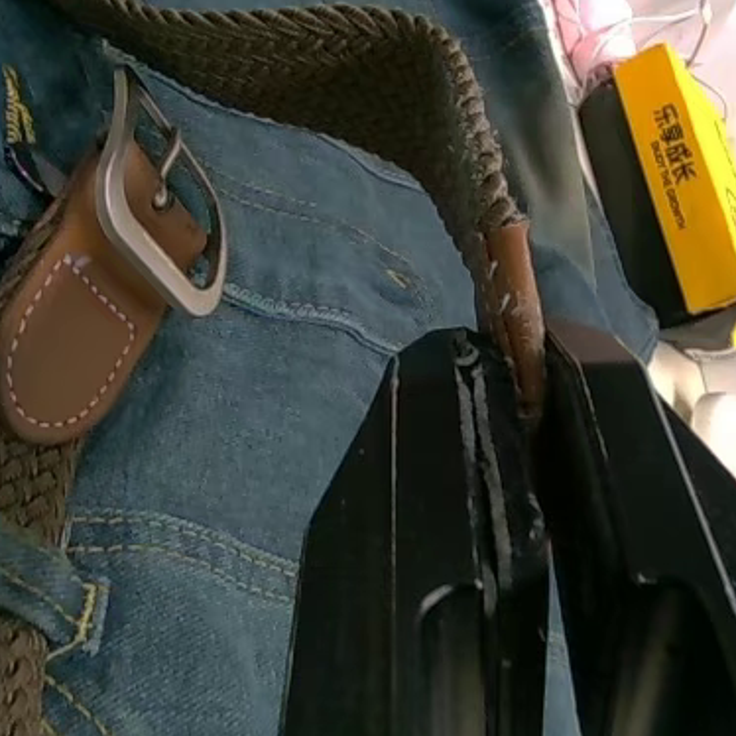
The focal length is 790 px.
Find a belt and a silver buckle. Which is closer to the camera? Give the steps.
Belt: at (374, 77), depth ≈ 12.1 cm
Silver buckle: at (121, 229), depth ≈ 14.1 cm
Comparison: 12.1 < 14.1
Closer to the camera: belt
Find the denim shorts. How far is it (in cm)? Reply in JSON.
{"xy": [164, 593], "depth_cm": 15.1}
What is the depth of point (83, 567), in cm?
13.8
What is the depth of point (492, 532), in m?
0.064
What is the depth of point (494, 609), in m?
0.061
